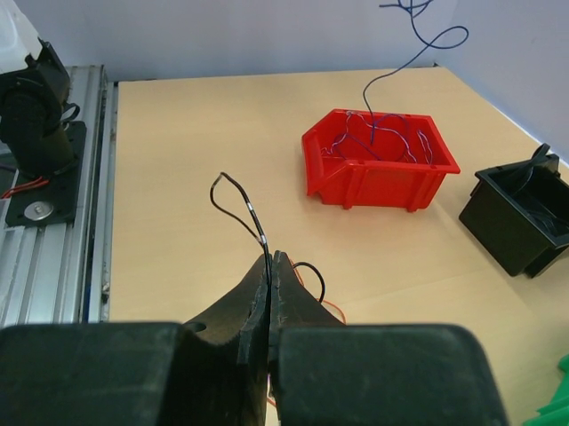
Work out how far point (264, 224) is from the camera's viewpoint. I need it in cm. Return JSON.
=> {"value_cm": 43}
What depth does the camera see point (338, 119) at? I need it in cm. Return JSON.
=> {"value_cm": 48}
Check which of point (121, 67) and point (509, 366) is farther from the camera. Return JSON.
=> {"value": "point (121, 67)"}
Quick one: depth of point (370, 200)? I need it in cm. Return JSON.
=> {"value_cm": 46}
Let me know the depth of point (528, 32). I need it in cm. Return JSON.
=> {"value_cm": 62}
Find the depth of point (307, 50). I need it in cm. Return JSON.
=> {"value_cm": 73}
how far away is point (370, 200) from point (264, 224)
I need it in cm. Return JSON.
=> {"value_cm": 14}
